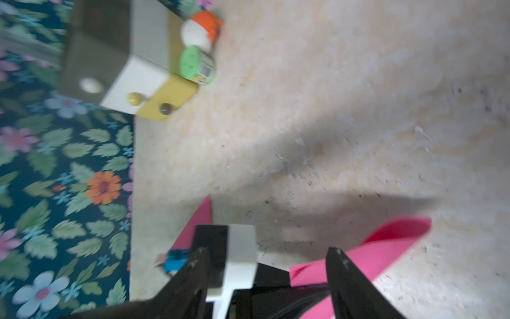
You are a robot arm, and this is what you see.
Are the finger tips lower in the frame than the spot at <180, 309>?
no
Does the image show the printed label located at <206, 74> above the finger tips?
yes
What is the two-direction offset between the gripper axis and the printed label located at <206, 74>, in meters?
left 0.134 meters; up 0.060 meters
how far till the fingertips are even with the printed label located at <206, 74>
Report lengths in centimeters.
~38.2 centimeters
